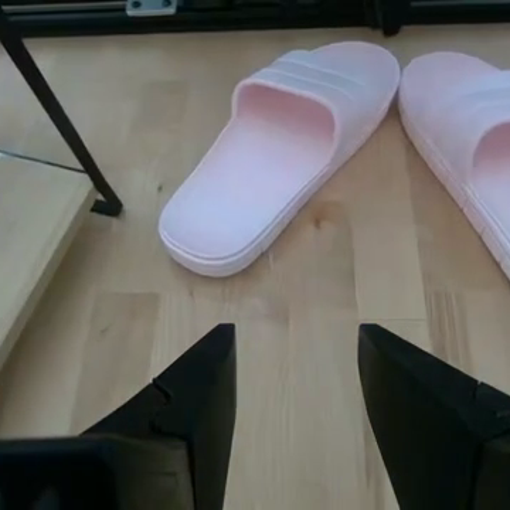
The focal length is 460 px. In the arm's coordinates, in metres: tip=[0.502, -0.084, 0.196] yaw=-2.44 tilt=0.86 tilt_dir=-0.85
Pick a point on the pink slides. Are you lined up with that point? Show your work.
Pink slides: at (274, 156)
Spot straight below the gripper: (282, 447)
Gap right in the picture: about -0.001 m
Gap up in the picture: about 0.205 m
Picture right, in the arm's axes = (cos(yaw), sin(yaw)) = (cos(-2.44), sin(-2.44)) = (-0.764, -0.645)
Picture up, in the arm's axes = (-sin(yaw), cos(yaw)) = (0.645, -0.764)
Move = gap right * picture right + gap up * picture up = -0.001 * (-0.764, -0.645) + 0.205 * (0.645, -0.764) = (0.133, -0.156) m
Goal = tip + move = (0.502, -0.084) + (0.133, -0.156) = (0.635, -0.240) m
Length of the move = sqrt(0.133^2 + (-0.156)^2) = 0.205 m
Lined up (within 0.02 m)? 0.205 >= 0.02, so no
